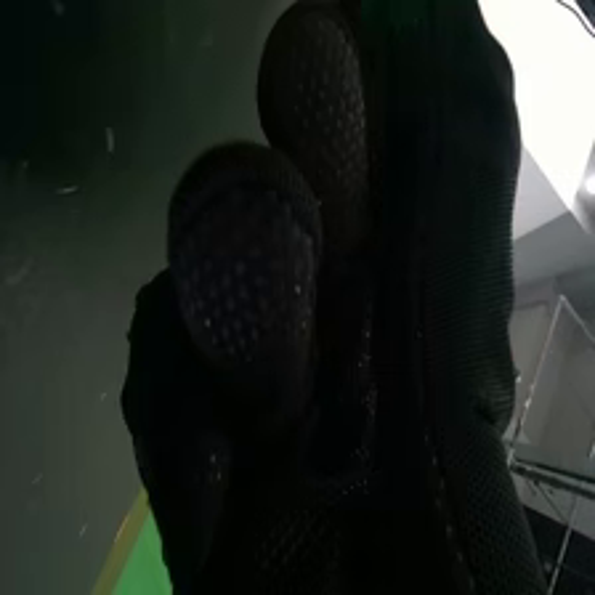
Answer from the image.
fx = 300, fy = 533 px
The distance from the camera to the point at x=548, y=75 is 2.35 metres.
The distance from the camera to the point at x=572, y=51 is 2.38 metres.
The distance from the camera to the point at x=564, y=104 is 2.38 metres.
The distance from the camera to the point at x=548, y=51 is 2.34 metres.
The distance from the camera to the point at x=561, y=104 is 2.38 metres.
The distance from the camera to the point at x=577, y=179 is 2.42 metres.
